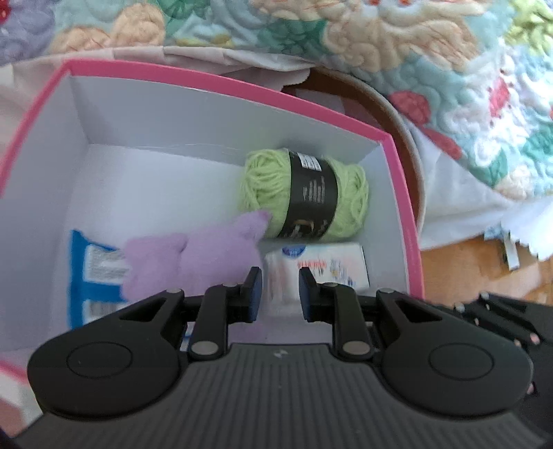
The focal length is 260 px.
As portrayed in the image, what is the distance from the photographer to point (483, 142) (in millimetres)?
191

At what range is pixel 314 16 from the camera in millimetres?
140

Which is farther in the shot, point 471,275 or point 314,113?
point 471,275

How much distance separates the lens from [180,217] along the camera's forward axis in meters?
0.221

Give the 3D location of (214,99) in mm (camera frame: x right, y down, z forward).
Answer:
(-47, -84, 176)

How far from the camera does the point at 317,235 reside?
0.222 metres

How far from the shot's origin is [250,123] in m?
0.202

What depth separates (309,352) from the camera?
0.061 m

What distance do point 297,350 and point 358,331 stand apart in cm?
1.9

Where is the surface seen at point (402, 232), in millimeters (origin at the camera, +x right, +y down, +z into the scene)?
(100, 16, 192)

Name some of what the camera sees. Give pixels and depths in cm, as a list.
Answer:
- purple plush (193, 262): 16.4 cm
- green yarn (304, 193): 20.1 cm
- box (221, 83): 16.3 cm
- blue packet (93, 276): 14.9 cm

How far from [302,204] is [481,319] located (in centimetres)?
15.8

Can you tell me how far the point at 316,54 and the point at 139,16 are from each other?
0.154 meters

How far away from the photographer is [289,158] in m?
0.206

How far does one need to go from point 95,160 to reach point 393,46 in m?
0.275

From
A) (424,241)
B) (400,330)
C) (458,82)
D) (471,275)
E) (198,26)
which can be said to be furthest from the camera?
(471,275)

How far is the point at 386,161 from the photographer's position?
0.216 m

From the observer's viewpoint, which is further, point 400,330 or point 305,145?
point 305,145
